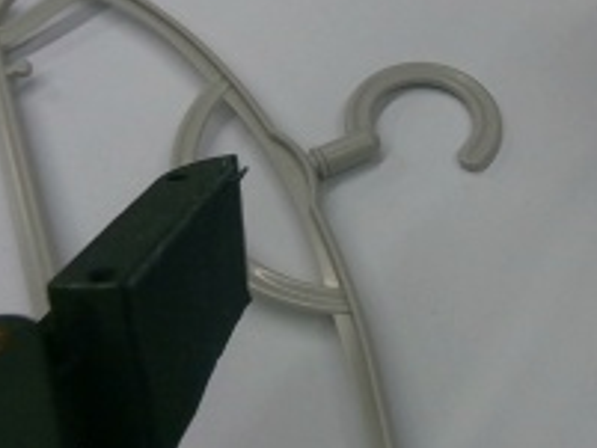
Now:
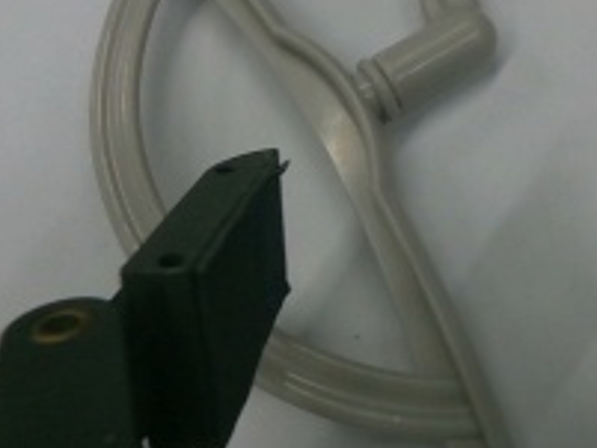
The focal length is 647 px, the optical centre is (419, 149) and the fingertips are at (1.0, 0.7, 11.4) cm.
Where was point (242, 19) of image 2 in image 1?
[252, 124]
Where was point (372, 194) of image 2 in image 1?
[310, 208]
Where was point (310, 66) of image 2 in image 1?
[286, 149]
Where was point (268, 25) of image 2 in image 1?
[266, 127]
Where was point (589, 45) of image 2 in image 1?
[428, 152]
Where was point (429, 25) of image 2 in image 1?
[347, 134]
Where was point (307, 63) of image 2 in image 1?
[284, 148]
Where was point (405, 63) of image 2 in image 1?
[333, 150]
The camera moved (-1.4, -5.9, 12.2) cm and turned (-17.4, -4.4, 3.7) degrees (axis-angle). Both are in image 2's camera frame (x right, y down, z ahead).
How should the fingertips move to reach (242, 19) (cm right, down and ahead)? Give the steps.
In image 1: (252, 124)
Lens distortion: small
Without the rotation = (252, 124) rotated by (17.4, 4.4, -3.7) degrees = (289, -69)
Shift in y = -69 - 19 = -88 px
Pixels from centre = -69 - 149 = -218 px
Depth = (focal length × move down - pixels from centre × move ahead) / shift = (647 × (-5.9) - (-218) × 12.2) / (-88) = (-3817.3 - (-2659.6)) / (-88) = -1157.7 / (-88) = 13.2 cm
Right of the camera = (x - centre x) × depth / focal length = (242 - 419) × 13.2 / 647 = -3.6 cm
Down from the camera = (y - centre y) × depth / focal length = (19 - 149) × 13.2 / 647 = -2.7 cm
Offset = (right, down, depth) - fingertips = (-3.6, -2.7, 13.2) - (1.0, 0.7, 11.4) = (-4.6, -3.4, 1.8) cm
Between the fingers? no
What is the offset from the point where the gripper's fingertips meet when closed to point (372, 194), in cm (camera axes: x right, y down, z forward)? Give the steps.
In image 1: (310, 208)
Lens distortion: small
Without the rotation = (310, 208) rotated by (17.4, 4.4, -3.7) degrees = (357, 15)
Shift in y = 15 - 194 = -179 px
Pixels from centre = 15 - 149 = -134 px
Depth = (focal length × move down - pixels from centre × move ahead) / shift = (647 × (-5.9) - (-134) × 12.2) / (-179) = (-3817.3 - (-1634.8)) / (-179) = -2182.5 / (-179) = 12.2 cm
Right of the camera = (x - centre x) × depth / focal length = (372 - 419) × 12.2 / 647 = -0.9 cm
Down from the camera = (y - centre y) × depth / focal length = (194 - 149) × 12.2 / 647 = 0.8 cm
Offset = (right, down, depth) - fingertips = (-0.9, 0.8, 12.2) - (1.0, 0.7, 11.4) = (-1.9, 0.1, 0.8) cm
Between the fingers? maybe
